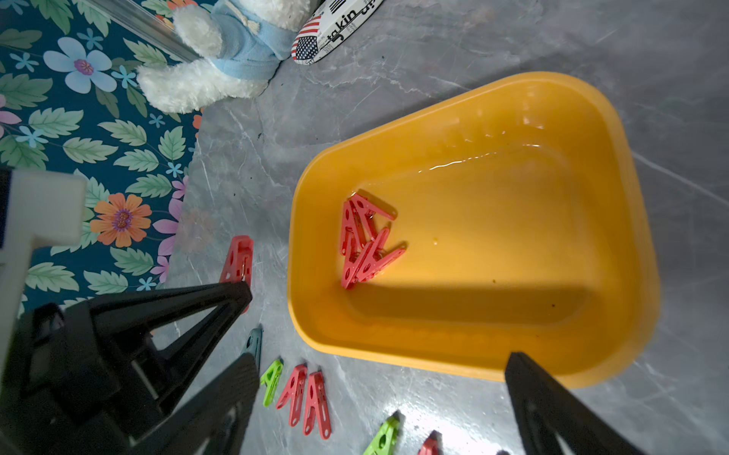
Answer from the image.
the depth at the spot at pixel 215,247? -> The range from the camera to the spot at pixel 215,247 is 446 mm.
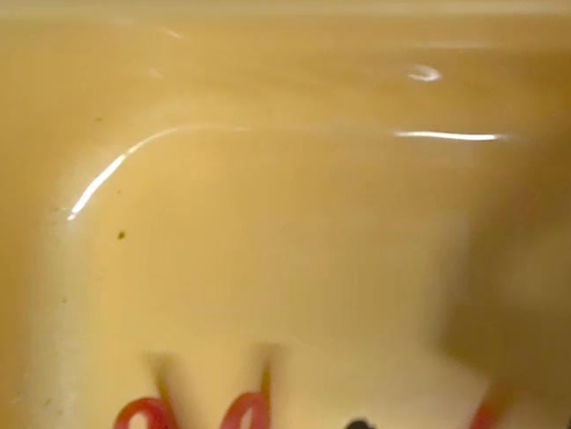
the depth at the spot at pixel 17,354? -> The range from the camera to the spot at pixel 17,354 is 142 mm.
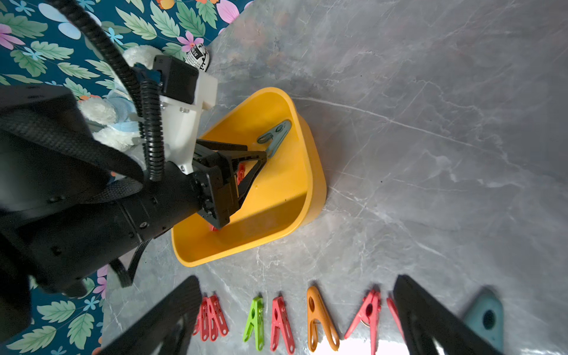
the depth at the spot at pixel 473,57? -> The range from the camera to the spot at pixel 473,57 is 189 mm.
